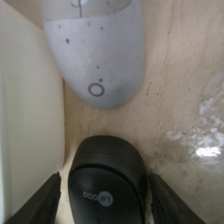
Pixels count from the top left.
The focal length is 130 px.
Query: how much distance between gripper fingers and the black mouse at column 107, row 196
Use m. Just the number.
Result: 0.011
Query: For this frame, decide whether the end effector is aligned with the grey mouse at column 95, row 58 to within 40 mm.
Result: No.
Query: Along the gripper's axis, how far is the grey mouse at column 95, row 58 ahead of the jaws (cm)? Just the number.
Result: 1.5
